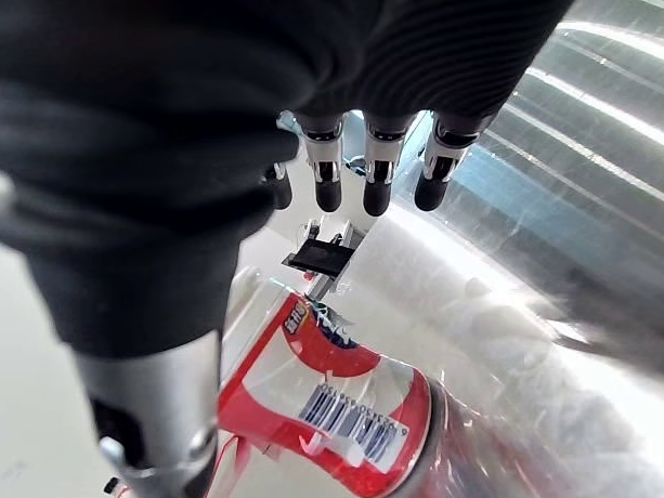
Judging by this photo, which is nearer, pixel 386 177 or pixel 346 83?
pixel 346 83

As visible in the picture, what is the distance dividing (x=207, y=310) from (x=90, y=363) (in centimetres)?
2.3

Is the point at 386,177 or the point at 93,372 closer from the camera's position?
the point at 93,372

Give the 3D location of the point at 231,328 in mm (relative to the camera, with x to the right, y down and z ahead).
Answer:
(-45, 36, 144)

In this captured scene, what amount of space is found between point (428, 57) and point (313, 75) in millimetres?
29

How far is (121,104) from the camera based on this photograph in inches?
1.69

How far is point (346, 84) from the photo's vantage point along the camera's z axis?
80 mm

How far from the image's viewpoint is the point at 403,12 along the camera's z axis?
6.2cm

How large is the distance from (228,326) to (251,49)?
12.0 cm

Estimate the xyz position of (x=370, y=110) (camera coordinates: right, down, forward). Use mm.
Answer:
(11, -38, 92)

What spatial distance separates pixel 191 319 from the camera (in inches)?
2.40

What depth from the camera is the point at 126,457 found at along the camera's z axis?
0.07 meters

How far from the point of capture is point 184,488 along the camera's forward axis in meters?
0.07

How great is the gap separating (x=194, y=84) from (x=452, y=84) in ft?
0.20

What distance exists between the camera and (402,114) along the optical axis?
0.303ft

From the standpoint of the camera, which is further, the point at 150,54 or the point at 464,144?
the point at 464,144

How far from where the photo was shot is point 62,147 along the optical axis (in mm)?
44
